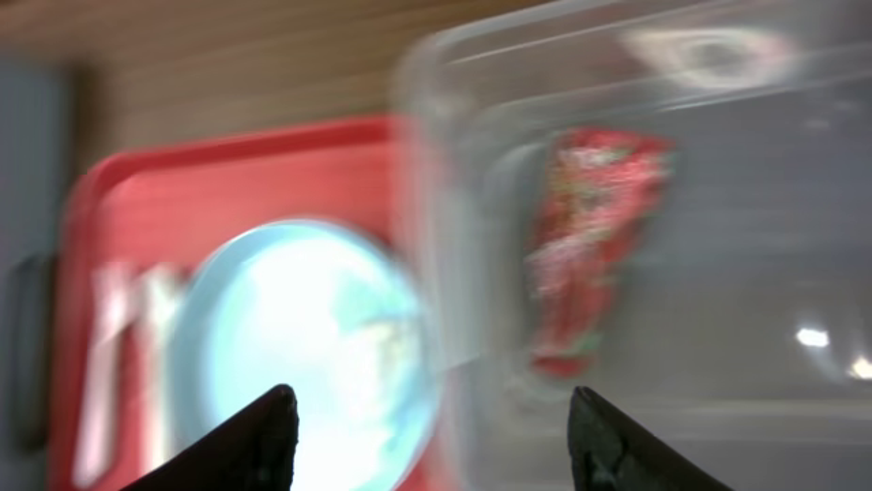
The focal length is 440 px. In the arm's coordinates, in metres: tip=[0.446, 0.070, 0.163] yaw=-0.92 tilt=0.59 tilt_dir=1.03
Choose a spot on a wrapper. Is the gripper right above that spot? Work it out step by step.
Wrapper: at (593, 246)
Going straight down, the gripper lands at: (500, 339)
Gap right in the picture ≈ 0.049 m
Gap up in the picture ≈ 0.049 m
Picture right, in the arm's axes = (cos(yaw), sin(yaw)) = (cos(-0.92), sin(-0.92)) = (0.606, -0.796)
Picture up, in the arm's axes = (-sin(yaw), cos(yaw)) = (0.796, 0.606)
Move = gap right × picture right + gap up × picture up = 0.049 × (0.606, -0.796) + 0.049 × (0.796, 0.606) = (0.069, -0.009) m
Goal = tip + move = (0.446, 0.070) + (0.069, -0.009) = (0.515, 0.061) m
Length of the move = √(0.069² + (-0.009)²) = 0.070 m
Lined up (within 0.02 m)? 0.070 ≥ 0.02, so no
